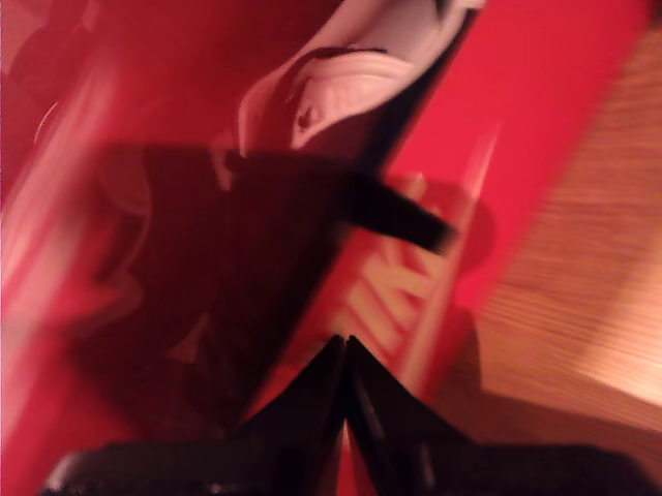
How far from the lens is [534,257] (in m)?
0.176

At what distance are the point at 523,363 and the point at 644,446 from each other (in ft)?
0.136

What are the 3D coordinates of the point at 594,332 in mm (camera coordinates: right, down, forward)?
(84, 27, 154)

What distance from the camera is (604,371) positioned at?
14.9 cm

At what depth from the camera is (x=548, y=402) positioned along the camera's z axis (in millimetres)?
156

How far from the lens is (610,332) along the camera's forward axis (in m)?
0.151

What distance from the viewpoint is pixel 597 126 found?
0.584ft

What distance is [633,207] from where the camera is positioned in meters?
0.160

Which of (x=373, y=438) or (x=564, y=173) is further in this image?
(x=564, y=173)

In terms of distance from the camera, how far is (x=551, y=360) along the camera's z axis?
159 mm

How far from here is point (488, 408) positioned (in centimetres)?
16.8

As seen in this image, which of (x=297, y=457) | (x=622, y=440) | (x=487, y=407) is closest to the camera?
(x=297, y=457)

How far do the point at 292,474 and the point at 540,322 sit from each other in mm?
129

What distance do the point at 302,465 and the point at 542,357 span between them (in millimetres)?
118

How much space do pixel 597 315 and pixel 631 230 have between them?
0.031 m

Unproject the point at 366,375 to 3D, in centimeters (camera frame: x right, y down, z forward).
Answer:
(0.6, 2.8, 10.4)

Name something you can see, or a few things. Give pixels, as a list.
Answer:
- white shoe (341, 83)

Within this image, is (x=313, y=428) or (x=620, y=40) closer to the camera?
(x=313, y=428)
